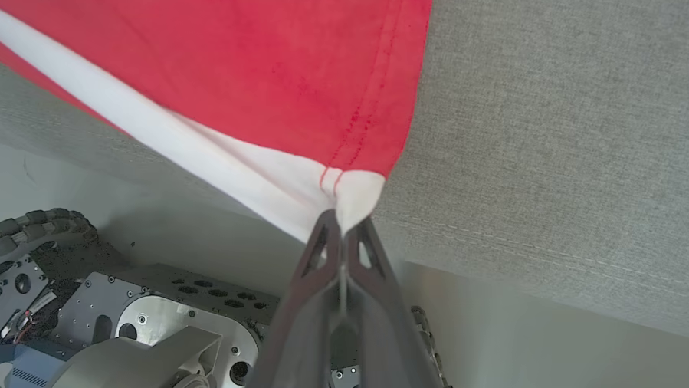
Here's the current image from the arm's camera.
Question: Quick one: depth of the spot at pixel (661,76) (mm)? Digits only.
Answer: 172

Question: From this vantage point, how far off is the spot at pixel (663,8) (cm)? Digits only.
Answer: 16.9

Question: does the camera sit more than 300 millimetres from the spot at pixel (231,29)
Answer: no

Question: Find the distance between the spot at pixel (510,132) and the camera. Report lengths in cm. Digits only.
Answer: 18.5

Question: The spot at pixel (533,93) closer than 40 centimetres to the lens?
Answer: yes

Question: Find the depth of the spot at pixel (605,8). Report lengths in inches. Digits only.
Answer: 6.8

